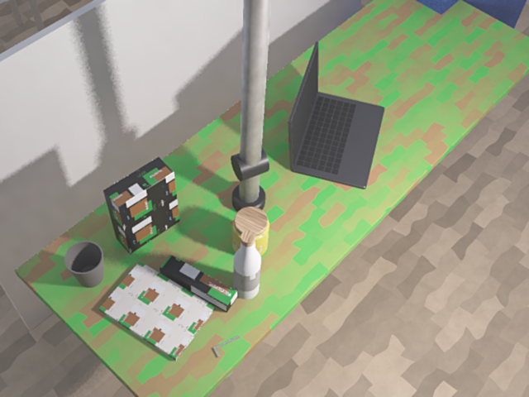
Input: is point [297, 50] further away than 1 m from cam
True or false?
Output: true
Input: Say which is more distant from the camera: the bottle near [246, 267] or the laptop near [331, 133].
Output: the laptop
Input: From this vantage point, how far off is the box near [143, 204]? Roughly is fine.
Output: 1.5 m
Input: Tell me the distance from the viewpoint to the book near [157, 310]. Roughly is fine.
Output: 1.5 m
